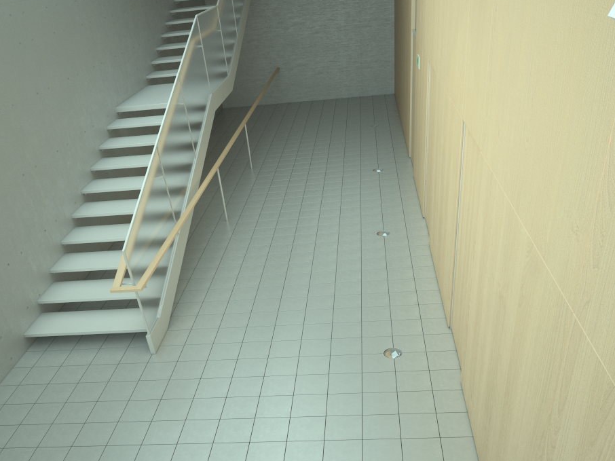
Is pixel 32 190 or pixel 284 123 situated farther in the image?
pixel 284 123

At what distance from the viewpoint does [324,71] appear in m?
17.1

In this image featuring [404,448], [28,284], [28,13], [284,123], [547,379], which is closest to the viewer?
[547,379]

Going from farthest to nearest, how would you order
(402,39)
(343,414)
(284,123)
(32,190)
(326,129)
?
(284,123), (326,129), (402,39), (32,190), (343,414)

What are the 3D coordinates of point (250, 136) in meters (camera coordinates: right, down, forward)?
(-1.31, -2.03, 14.46)

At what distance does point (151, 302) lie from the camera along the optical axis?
20.6 ft

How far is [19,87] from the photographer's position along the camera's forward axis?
7.36 metres

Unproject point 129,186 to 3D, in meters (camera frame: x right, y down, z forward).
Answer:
(-2.41, -0.56, 8.39)

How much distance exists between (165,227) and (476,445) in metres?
4.40

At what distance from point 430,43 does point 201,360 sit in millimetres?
4723

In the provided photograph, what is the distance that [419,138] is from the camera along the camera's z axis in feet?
31.0

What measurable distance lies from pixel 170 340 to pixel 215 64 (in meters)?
5.48

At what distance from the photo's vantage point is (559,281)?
2517 mm

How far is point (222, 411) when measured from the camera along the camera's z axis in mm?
5108

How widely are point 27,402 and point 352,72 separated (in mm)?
13475

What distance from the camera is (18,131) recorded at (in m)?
7.17

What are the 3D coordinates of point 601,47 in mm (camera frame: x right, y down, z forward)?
(1006, -596, 2238)

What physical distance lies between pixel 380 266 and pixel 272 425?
10.7 ft

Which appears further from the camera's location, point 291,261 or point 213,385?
point 291,261

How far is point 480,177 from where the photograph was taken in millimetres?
4428

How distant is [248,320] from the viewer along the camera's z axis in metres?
6.62

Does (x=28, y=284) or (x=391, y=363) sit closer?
(x=391, y=363)

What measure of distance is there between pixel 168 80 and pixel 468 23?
354 inches
